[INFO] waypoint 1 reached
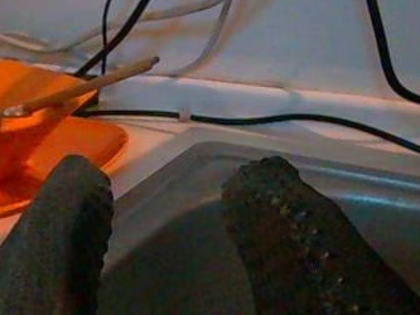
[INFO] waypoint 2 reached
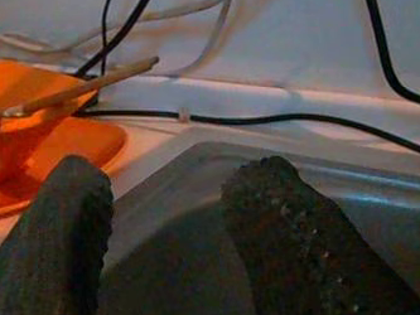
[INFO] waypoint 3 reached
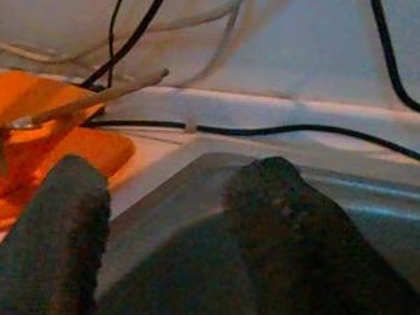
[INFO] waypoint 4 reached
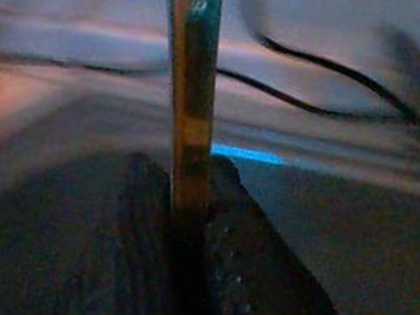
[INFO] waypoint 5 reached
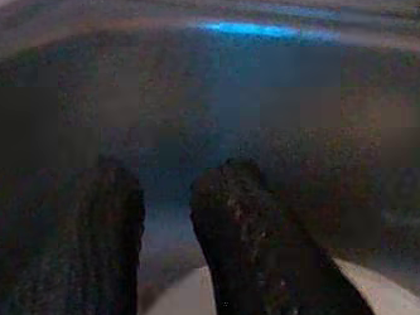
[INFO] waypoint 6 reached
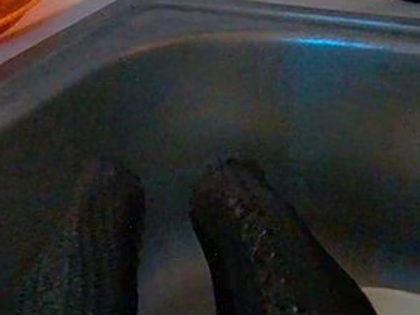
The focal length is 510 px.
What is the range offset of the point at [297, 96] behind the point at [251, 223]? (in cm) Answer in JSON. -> {"estimate_cm": 23.0}
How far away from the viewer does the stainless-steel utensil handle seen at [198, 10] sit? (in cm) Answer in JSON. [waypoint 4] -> {"estimate_cm": 6.8}
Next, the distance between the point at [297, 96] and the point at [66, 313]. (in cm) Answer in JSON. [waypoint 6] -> {"estimate_cm": 26.1}
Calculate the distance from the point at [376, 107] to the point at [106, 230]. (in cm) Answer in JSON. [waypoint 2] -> {"estimate_cm": 35.0}
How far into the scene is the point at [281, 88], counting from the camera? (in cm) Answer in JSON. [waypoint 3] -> {"estimate_cm": 44.4}
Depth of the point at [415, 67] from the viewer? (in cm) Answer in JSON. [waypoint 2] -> {"estimate_cm": 39.3}
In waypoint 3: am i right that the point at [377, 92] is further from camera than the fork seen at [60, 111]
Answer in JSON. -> {"estimate": true}
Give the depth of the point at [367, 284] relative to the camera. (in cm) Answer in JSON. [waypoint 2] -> {"estimate_cm": 6.9}
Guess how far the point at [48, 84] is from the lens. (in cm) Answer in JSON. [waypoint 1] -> {"estimate_cm": 38.7}
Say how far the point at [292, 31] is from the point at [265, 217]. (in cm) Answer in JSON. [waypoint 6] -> {"estimate_cm": 24.2}
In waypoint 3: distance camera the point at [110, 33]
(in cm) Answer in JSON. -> {"estimate_cm": 46.3}
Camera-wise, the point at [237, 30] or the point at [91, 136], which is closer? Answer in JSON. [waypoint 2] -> {"estimate": "point at [91, 136]"}
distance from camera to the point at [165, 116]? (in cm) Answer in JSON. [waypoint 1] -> {"estimate_cm": 46.9}
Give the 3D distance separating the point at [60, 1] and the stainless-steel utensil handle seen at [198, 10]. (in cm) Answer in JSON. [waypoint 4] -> {"estimate_cm": 40.2}
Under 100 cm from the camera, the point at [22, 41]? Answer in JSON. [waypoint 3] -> {"estimate": true}
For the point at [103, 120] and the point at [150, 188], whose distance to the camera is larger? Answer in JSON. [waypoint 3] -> {"estimate": "point at [103, 120]"}
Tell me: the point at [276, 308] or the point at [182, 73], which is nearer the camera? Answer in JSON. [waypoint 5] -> {"estimate": "point at [276, 308]"}
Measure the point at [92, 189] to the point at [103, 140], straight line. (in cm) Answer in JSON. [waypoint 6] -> {"estimate_cm": 17.9}
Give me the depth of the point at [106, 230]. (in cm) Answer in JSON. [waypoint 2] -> {"estimate_cm": 9.4}
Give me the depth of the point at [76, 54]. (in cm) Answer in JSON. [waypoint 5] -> {"estimate_cm": 28.1}
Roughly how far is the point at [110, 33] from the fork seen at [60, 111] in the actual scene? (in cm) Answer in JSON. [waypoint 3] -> {"estimate_cm": 19.0}
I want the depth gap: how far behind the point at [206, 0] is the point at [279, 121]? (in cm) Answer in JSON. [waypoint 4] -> {"estimate_cm": 30.4}
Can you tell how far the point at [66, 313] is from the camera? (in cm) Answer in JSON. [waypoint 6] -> {"estimate_cm": 6.0}
